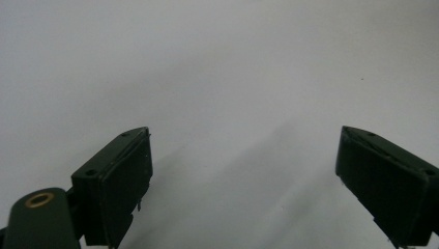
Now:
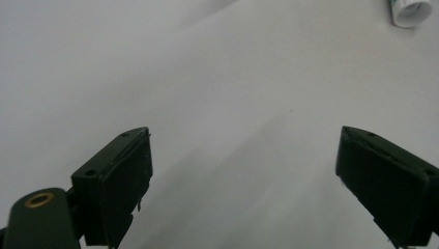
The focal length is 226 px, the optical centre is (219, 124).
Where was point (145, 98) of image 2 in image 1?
[223, 56]
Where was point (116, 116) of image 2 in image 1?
[197, 69]
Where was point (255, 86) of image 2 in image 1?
[323, 58]
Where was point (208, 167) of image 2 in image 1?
[285, 120]
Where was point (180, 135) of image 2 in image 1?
[257, 91]
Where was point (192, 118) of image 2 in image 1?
[267, 78]
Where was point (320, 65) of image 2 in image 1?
[383, 46]
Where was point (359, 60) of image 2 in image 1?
[421, 46]
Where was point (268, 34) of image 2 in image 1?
[332, 16]
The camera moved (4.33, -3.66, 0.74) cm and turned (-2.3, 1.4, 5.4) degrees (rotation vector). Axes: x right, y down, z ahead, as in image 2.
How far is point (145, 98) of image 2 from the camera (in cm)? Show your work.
Match in image 1: (223, 56)
Lens distortion: small
Corrected for the turn = (223, 56) rotated by (2.3, -1.4, -5.4) degrees = (211, 46)
Parallax in x = 211 − 145 = 66 px
Pixels from centre = 211 − 219 = -8 px
Depth = (focal length × move right − pixels from centre × move ahead) / parallax = (226 × 4.33 − (-8) × 0.74) / 66 = (978.58 − (-5.92)) / 66 = 984.5 / 66 = 14.9 cm
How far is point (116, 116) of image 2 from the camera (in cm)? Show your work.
Match in image 1: (197, 69)
Lens distortion: small
Corrected for the turn = (197, 69) rotated by (2.3, -1.4, -5.4) degrees = (186, 62)
Parallax in x = 186 − 116 = 70 px
Pixels from centre = 186 − 219 = -33 px
Depth = (focal length × move right − pixels from centre × move ahead) / parallax = (226 × 4.33 − (-33) × 0.74) / 70 = (978.58 − (-24.42)) / 70 = 1003 / 70 = 14.3 cm
